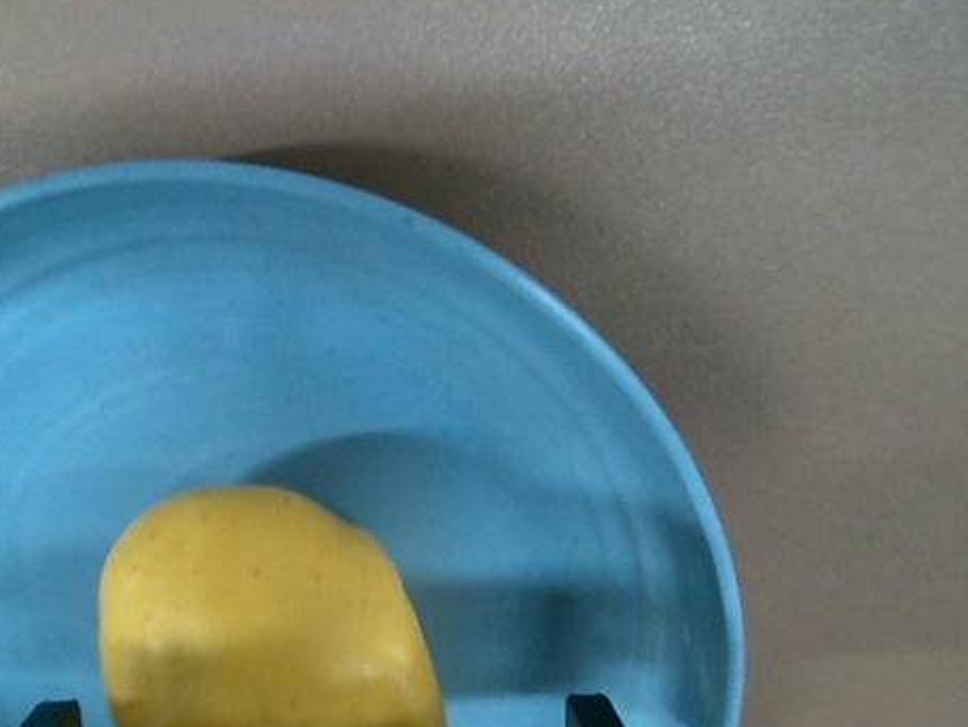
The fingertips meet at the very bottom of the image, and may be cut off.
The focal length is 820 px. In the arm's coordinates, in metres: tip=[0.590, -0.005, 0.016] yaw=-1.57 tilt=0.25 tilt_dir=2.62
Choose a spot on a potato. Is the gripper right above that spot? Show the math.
Potato: pixel (274, 694)
Going straight down, the gripper lands at: (326, 715)
Offset right in the picture ≈ -0.003 m
Offset up in the picture ≈ 0.024 m
Picture right, in the arm's axes = (cos(yaw), sin(yaw)) = (cos(-1.57), sin(-1.57)) = (0.001, -1.000)
Picture up, in the arm's axes = (-sin(yaw), cos(yaw)) = (1.000, 0.001)
Move = offset right × picture right + offset up × picture up = -0.003 × (0.001, -1.000) + 0.024 × (1.000, 0.001) = (0.024, 0.003) m
New position = tip + move = (0.590, -0.005) + (0.024, 0.003) = (0.614, -0.002) m
Length of the move = √(0.024² + 0.003²) = 0.024 m
Lined up (within 0.02 m)? 0.024 ≥ 0.02, so no
